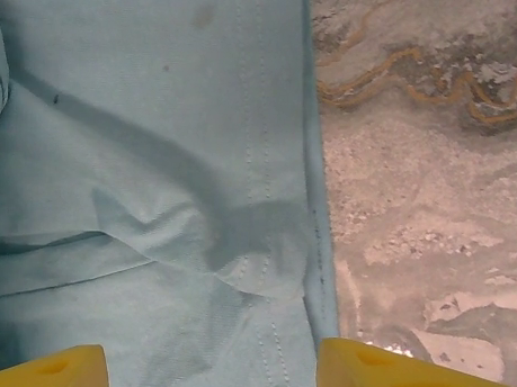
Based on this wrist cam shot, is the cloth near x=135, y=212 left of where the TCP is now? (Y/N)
Y
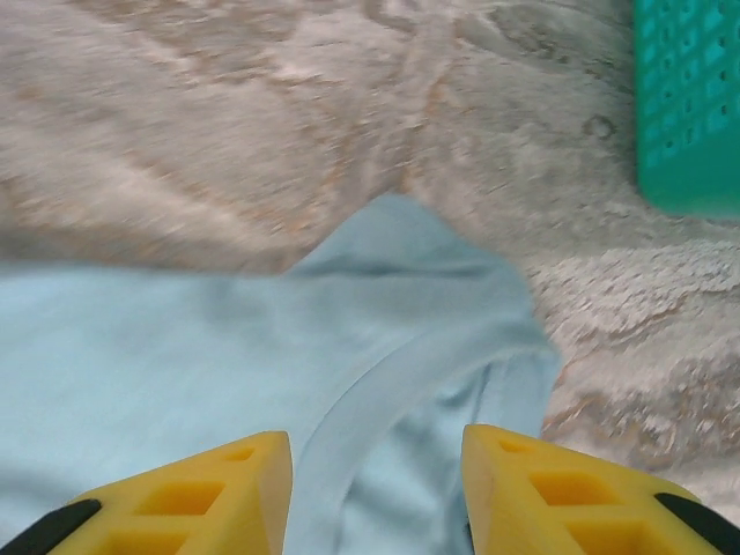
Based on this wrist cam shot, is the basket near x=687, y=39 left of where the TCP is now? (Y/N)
N
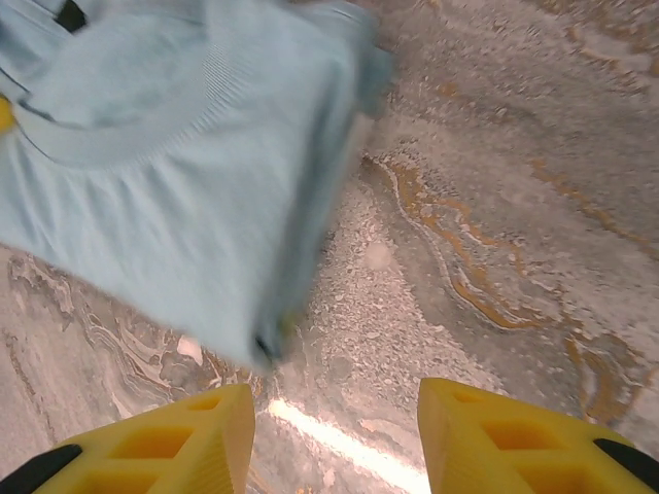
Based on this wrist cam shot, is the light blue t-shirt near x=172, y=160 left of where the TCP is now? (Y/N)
Y
